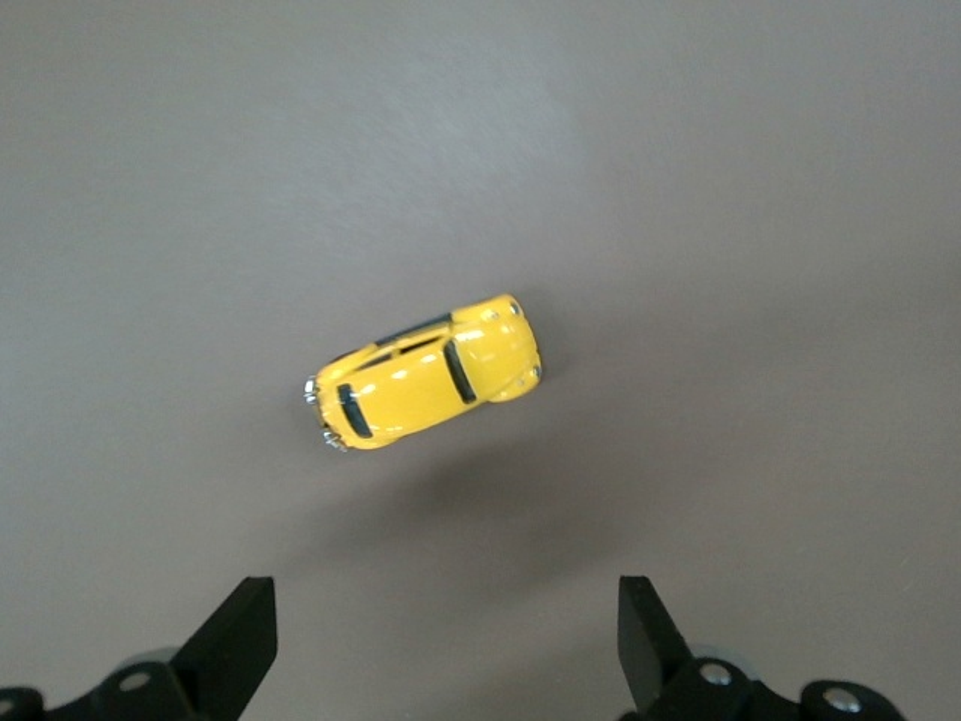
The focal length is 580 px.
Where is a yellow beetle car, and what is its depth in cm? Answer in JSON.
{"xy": [472, 356], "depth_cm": 25.6}
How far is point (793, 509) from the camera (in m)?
0.31
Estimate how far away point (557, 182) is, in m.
0.27
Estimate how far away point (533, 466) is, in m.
0.30
